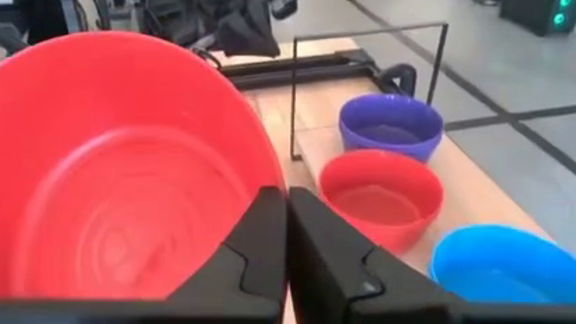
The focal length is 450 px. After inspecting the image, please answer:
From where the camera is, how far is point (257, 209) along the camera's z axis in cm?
9.1

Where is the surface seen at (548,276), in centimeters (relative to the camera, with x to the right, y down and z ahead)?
(22.3, 9.7, 40.8)

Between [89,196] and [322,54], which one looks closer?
[89,196]

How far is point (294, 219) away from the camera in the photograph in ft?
0.294

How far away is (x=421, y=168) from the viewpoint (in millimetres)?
502

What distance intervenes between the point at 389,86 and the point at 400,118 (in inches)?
11.27

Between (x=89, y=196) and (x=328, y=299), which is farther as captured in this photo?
(x=89, y=196)

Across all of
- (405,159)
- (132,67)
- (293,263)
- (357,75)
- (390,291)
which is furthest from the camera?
(357,75)

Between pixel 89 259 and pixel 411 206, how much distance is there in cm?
41.7

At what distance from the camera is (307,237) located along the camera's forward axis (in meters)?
0.083

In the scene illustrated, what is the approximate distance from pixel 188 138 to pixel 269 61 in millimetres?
804

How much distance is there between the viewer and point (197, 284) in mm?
61

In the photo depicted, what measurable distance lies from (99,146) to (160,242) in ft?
0.131

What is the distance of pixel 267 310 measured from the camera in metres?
0.036

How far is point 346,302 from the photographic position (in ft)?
0.211

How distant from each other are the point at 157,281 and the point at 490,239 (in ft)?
1.159

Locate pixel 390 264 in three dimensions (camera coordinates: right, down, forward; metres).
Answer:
(0.015, 0.015, 0.070)

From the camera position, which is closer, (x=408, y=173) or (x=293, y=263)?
(x=293, y=263)

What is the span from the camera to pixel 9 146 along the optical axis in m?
0.141

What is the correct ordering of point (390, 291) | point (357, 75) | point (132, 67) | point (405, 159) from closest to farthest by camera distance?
point (390, 291) < point (132, 67) < point (405, 159) < point (357, 75)

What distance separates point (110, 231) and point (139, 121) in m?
0.040

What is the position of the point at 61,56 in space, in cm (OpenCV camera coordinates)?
(-7.0, -3.2, 13.2)

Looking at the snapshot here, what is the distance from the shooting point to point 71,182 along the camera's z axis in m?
0.154
